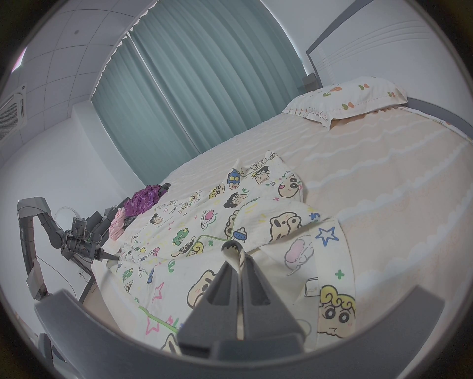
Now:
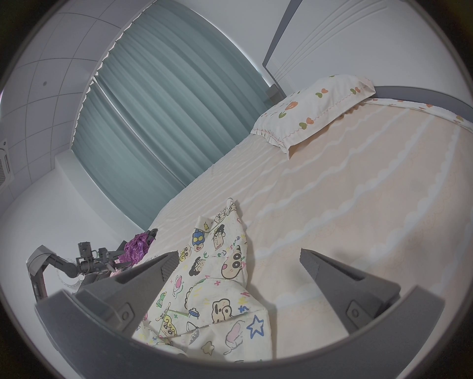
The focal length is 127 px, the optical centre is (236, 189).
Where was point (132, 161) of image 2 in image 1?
[152, 118]
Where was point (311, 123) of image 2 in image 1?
[352, 106]
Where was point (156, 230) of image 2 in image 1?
[168, 184]
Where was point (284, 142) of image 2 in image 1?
[327, 114]
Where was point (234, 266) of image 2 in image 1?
[292, 186]
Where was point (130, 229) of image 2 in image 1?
[136, 187]
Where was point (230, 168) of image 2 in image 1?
[260, 136]
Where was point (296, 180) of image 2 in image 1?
[338, 142]
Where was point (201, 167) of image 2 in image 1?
[221, 138]
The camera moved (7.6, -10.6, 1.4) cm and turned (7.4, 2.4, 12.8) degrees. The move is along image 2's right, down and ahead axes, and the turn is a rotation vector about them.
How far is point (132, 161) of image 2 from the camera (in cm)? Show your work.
In image 1: (152, 118)
Lens distortion: too large to triangulate
Depth ≈ 154.0 cm
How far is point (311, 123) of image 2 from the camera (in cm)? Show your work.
In image 1: (352, 106)
Lens distortion: too large to triangulate
Depth ≈ 29.6 cm
